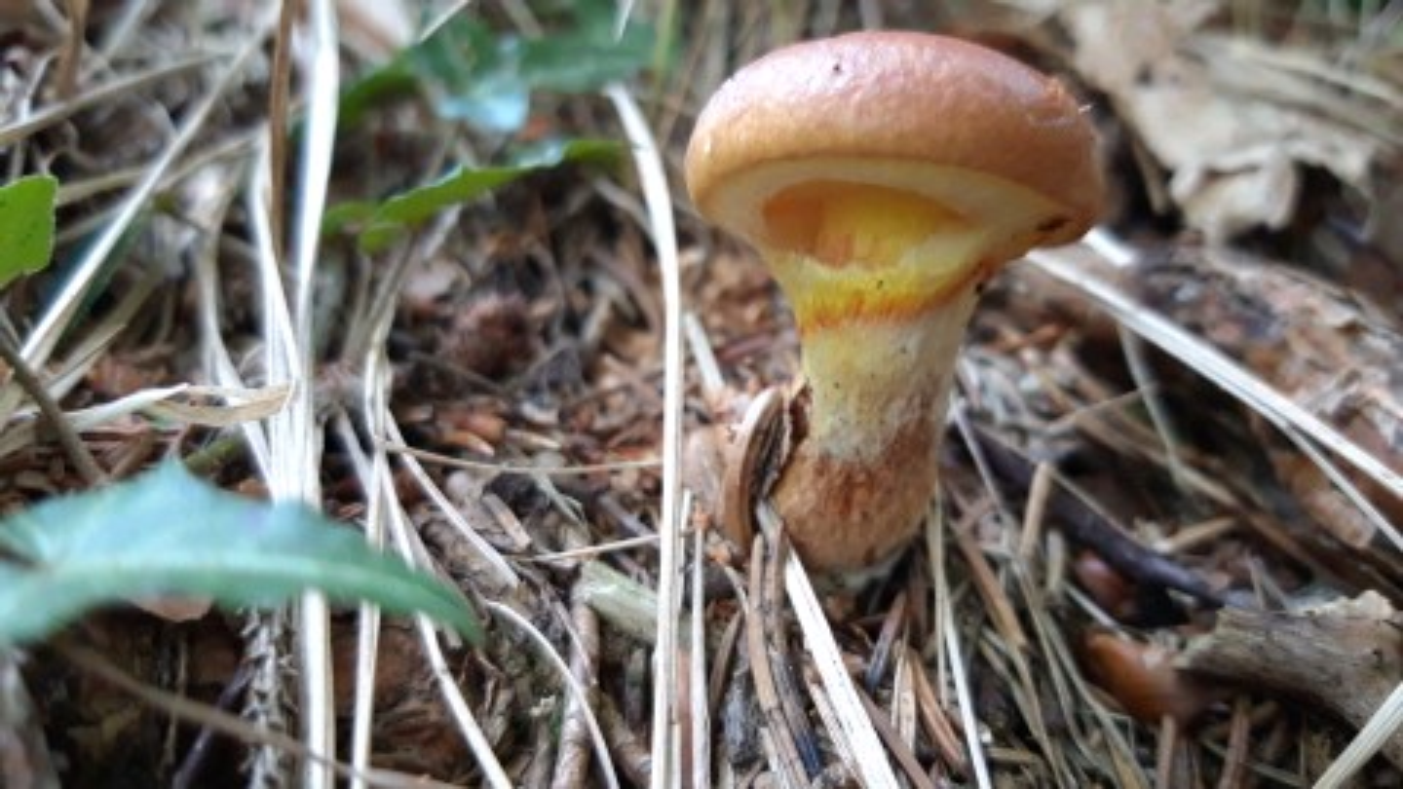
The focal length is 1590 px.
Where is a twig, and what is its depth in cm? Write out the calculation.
Pixel: (1097, 527)
Edges: (971, 433), (1220, 606)
Apparent size = sqrt((1220 - 971)**2 + (606 - 433)**2) = 303 px
Actual size ~ 4.2 cm
Depth = focal length * actual size / apparent size = 1590 * 4.2 / 303 = 22.0 cm
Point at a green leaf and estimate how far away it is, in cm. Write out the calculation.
Pixel: (457, 191)
Edges: (325, 229), (618, 144)
Apparent size = sqrt((618 - 325)**2 + (229 - 144)**2) = 305 px
Actual size ~ 4.4 cm
Depth = focal length * actual size / apparent size = 1590 * 4.4 / 305 = 22.9 cm
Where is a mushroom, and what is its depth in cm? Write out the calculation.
Pixel: (887, 249)
Edges: (834, 571), (916, 33)
Apparent size = sqrt((916 - 834)**2 + (571 - 33)**2) = 544 px
Actual size ~ 6.3 cm
Depth = focal length * actual size / apparent size = 1590 * 6.3 / 544 = 18.4 cm
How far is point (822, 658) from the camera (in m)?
0.19
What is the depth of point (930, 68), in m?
0.17
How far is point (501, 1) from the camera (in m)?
0.29
